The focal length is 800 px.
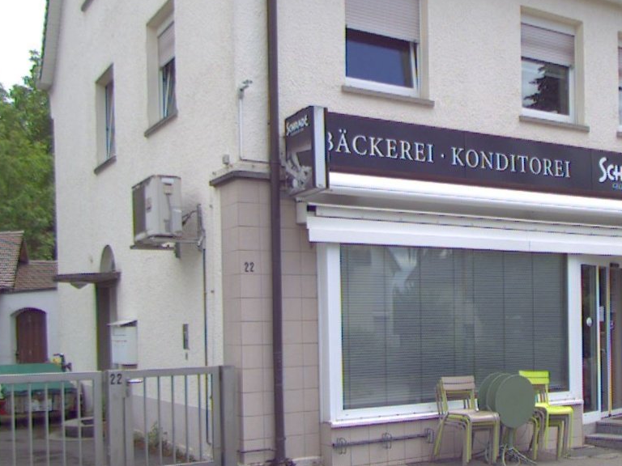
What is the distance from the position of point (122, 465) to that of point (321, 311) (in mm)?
2616

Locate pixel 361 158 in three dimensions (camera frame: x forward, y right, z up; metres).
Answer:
(9.28, 0.59, 0.81)

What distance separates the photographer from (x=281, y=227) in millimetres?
8883

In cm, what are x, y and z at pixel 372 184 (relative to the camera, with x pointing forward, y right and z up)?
(917, 70, 52)

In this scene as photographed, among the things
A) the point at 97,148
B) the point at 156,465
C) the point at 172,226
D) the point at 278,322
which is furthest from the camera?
the point at 97,148

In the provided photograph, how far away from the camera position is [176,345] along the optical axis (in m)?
10.1

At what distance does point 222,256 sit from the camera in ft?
29.0

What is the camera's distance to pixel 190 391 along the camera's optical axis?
9.59 metres

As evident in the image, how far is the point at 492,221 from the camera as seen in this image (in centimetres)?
1007

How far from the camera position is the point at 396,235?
9263 mm

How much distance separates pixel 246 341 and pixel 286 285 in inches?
29.8

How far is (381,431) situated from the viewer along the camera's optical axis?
29.4 feet

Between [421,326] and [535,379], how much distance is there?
169 cm

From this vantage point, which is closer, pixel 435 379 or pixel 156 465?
pixel 156 465

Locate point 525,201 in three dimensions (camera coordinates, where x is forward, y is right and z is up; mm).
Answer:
(10266, 2777, 401)

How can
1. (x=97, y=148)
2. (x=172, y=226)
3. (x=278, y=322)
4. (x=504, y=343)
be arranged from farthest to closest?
(x=97, y=148), (x=504, y=343), (x=172, y=226), (x=278, y=322)

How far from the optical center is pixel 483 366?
33.2ft

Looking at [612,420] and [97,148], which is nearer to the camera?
[612,420]

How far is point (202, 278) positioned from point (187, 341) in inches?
35.5

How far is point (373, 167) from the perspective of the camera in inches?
378

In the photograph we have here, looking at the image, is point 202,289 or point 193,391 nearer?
point 193,391

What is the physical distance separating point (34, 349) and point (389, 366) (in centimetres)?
1056

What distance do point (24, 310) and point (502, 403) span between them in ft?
39.3
